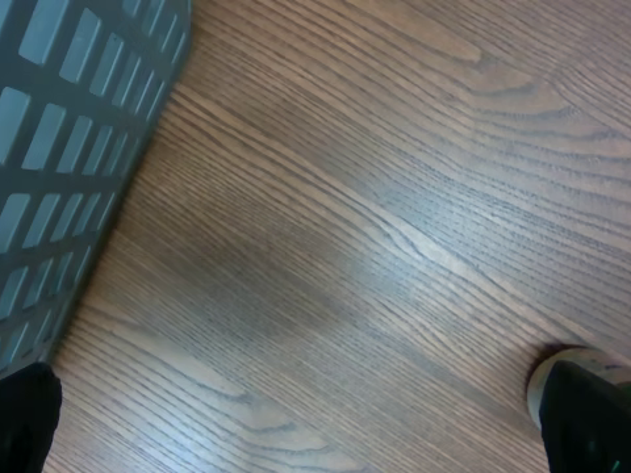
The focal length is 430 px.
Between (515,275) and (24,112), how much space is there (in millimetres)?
291

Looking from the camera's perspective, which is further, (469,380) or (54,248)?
(469,380)

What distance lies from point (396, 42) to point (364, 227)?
12.6 centimetres

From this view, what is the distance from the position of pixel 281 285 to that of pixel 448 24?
8.20 inches

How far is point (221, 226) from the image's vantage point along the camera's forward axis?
297 mm

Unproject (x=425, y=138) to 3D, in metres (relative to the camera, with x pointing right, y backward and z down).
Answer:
(0.073, -0.293, -0.066)

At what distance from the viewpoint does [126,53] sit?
18.7cm

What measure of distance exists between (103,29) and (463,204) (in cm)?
23.4

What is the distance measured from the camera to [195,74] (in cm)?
29.1

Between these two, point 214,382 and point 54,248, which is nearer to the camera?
point 54,248

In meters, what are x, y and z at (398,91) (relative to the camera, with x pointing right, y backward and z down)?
(0.056, -0.291, -0.098)

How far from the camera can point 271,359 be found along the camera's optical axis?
0.991 feet

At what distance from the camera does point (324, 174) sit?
0.294 meters

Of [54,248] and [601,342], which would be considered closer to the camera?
[54,248]

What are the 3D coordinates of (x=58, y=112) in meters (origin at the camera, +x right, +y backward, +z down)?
(-0.097, -0.154, -0.047)

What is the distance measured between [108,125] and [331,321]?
0.615 feet

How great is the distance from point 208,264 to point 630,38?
1.038 ft

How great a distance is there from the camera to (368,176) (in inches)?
11.59

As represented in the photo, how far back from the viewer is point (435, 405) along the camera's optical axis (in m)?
0.303

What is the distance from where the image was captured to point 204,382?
304 millimetres

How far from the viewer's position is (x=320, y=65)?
290 millimetres
